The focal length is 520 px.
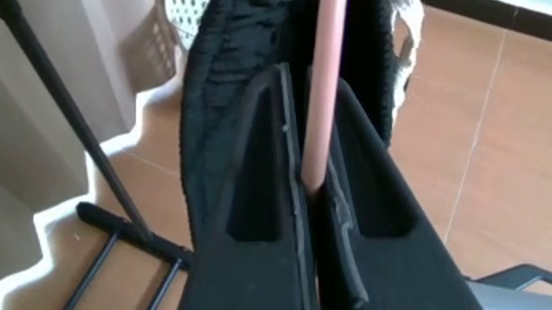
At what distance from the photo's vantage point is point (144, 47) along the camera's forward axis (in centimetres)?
127.6

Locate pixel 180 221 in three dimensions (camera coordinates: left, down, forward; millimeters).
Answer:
(230, 156, 1253)

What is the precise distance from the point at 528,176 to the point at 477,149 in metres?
0.133

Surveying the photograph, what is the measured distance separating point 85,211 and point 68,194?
0.197 ft

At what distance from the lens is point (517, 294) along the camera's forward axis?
2.928 ft

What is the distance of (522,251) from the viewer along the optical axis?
1.207 meters

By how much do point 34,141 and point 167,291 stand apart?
431 mm

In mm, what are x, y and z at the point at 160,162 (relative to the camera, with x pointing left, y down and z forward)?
(297, 17, 1341)

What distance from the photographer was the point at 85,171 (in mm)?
1281

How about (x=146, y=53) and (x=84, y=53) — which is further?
(x=146, y=53)

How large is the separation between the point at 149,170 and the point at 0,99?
48.2 centimetres

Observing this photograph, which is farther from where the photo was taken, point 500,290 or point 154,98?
point 154,98

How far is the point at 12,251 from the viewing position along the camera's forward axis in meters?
1.091

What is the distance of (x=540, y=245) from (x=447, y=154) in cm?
29.1

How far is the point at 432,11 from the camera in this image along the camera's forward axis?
5.208 ft

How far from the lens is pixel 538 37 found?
4.976 ft

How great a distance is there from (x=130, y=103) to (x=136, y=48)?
14.9 centimetres

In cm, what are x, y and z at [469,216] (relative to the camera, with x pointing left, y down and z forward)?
(-45.2, 14.2, 125.1)

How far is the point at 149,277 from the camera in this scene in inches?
46.73

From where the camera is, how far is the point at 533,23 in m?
1.480
